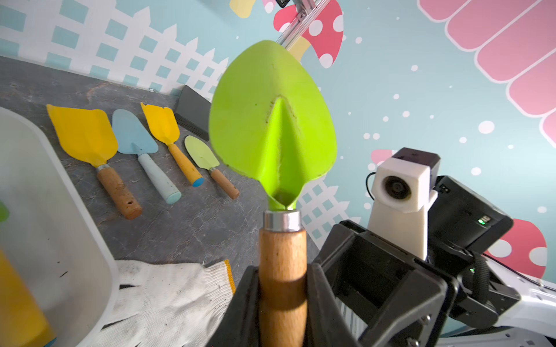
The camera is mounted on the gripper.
- Which of the point at column 312, row 34 and the point at column 413, row 60 is at the greater distance from the camera?
- the point at column 312, row 34
- Which of the point at column 407, row 106 and the point at column 322, row 57 is at the greater distance from the camera?
- the point at column 322, row 57
- Which of the point at column 289, row 203 and the point at column 336, row 206 is at the greater distance from the camera?
- the point at column 336, row 206
- distance camera the point at column 274, row 133
(Unit: cm)
- 8.5 cm
- What's the length of the vector from the point at column 274, row 133 to the point at column 407, row 106 in cm?
- 63.2 cm
- how far between the point at column 413, row 60 and the point at column 322, row 57
(Unit: cm)
- 26.8 cm
